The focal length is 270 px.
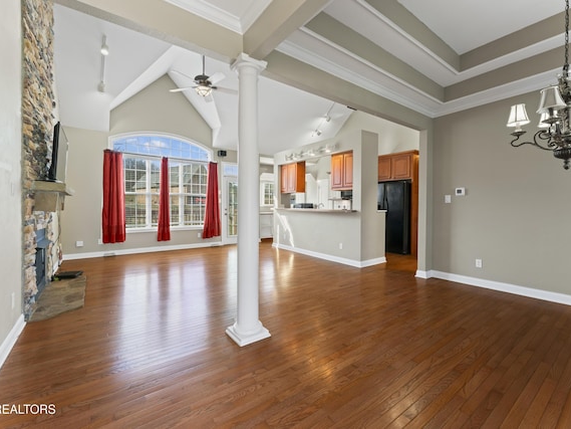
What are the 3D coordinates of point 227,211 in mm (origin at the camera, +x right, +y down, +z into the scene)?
(-1739, -88, 7963)

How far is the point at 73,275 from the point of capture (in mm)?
4210

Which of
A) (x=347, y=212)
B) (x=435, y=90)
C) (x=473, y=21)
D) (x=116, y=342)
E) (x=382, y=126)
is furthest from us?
(x=382, y=126)

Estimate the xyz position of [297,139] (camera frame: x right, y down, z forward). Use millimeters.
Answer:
(328, -2087, 7422)

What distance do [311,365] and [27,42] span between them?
3959mm

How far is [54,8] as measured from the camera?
3826 mm

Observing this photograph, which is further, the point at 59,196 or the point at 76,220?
the point at 76,220

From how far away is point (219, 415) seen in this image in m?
1.52

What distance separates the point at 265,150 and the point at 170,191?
288 centimetres

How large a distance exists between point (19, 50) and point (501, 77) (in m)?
5.38

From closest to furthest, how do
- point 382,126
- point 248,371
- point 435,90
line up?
point 248,371
point 435,90
point 382,126

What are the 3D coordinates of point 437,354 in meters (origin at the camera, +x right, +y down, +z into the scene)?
(1.22, 1.13, 2.16)

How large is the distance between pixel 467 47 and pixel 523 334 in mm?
3437

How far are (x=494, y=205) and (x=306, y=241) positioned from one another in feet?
12.1

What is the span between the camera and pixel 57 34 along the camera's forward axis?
4.05m

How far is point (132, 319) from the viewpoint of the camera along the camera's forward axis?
9.07 feet

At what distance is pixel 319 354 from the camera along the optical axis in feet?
7.07

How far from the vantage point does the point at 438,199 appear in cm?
445

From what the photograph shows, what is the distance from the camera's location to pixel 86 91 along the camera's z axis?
5122mm

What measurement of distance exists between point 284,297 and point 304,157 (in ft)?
12.7

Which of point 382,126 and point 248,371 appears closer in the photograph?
point 248,371

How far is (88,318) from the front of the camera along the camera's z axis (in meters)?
2.77

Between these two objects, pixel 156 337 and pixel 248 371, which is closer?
pixel 248 371
